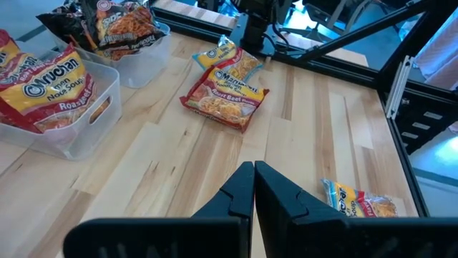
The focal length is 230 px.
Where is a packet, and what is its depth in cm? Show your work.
Position in the image: (361, 204)
Edges: (326, 194), (397, 214)
Apparent size = sqrt((397 - 326)**2 + (214 - 194)**2) = 74 px
Actual size ~ 10.7 cm
Distance = focal length * actual size / apparent size = 230 * 10.7 / 74 = 33.3 cm
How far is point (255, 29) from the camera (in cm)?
59.1
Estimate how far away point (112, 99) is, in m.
0.368
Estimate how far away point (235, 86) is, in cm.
46.4
